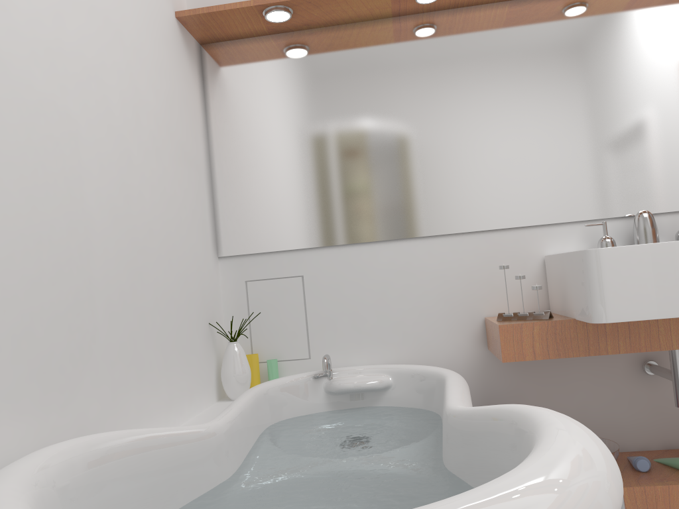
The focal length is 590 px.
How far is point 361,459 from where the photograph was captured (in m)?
1.54

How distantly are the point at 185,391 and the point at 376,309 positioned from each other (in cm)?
79

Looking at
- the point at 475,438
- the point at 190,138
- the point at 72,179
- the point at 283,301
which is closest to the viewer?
the point at 475,438

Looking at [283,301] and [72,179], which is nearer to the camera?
[72,179]

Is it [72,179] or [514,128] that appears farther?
[514,128]

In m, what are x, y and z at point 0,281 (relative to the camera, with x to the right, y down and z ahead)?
(-0.64, 0.05, 1.11)

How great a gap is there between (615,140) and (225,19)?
1.55 meters

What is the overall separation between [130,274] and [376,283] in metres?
1.01

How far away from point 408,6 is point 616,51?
0.81 metres

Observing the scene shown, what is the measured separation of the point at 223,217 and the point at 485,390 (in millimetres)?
1243

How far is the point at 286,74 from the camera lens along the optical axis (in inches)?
94.1

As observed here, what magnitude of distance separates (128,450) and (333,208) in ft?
4.43

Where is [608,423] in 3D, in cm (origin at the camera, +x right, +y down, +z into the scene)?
(101, 63, 220)

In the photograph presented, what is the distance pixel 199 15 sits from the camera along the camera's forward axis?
85.8 inches

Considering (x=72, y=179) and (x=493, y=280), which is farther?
(x=493, y=280)

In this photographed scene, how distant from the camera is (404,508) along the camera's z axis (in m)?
1.16

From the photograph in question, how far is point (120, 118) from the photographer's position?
1660mm

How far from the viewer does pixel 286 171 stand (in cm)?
237

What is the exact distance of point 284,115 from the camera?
2383 millimetres

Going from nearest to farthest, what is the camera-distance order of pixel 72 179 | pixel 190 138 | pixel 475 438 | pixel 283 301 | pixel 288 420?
1. pixel 475 438
2. pixel 72 179
3. pixel 288 420
4. pixel 190 138
5. pixel 283 301

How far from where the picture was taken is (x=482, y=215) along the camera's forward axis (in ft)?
7.46

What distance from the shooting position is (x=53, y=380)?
4.06 feet

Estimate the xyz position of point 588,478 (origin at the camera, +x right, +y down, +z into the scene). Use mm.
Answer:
(295, 266, 696)
